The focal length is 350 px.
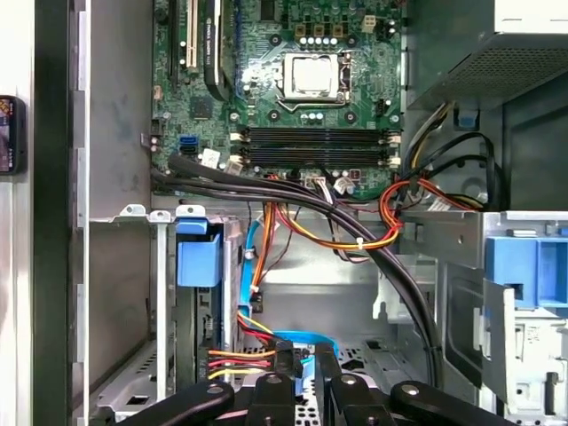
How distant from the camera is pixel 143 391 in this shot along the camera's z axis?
227 mm

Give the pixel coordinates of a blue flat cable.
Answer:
(293,339)

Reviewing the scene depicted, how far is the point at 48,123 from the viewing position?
0.188 m

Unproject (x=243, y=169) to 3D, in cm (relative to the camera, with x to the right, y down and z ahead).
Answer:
(-3.9, -4.6, 34.1)

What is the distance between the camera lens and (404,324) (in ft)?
1.087

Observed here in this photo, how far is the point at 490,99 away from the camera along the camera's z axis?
0.325 metres

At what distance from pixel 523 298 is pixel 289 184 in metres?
0.177

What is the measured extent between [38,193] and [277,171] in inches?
8.01

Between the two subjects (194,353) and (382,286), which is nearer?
(194,353)

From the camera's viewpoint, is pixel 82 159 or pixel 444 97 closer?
pixel 82 159

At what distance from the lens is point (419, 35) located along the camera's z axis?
327mm

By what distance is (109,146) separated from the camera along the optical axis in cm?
26.9

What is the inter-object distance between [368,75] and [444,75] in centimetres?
9.0

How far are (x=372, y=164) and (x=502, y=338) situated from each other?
0.205 metres

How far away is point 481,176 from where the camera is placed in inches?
14.04

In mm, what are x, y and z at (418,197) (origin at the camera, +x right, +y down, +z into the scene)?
(130, -19, 341)

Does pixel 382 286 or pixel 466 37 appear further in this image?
pixel 382 286

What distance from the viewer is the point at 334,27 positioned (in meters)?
0.340
